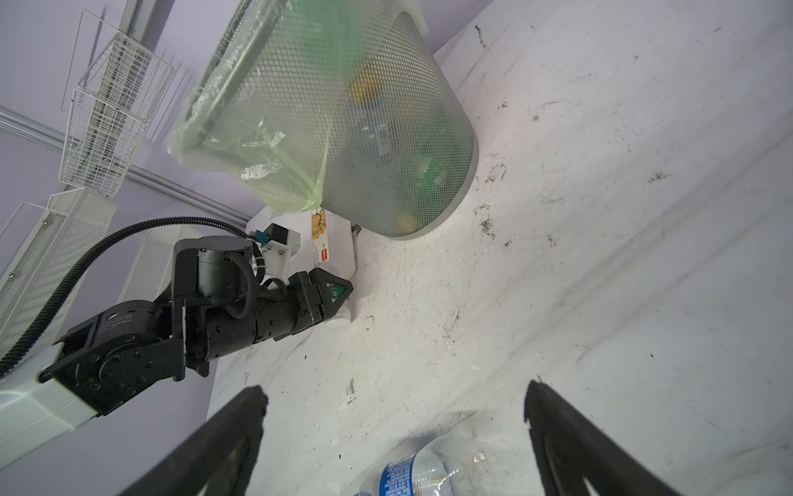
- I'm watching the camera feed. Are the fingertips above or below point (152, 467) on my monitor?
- Above
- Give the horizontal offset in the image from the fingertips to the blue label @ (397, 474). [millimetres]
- 4 mm right
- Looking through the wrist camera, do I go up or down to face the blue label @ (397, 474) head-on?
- Down
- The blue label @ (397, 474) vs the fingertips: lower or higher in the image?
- Lower
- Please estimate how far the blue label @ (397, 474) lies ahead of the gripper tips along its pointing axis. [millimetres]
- 77 mm
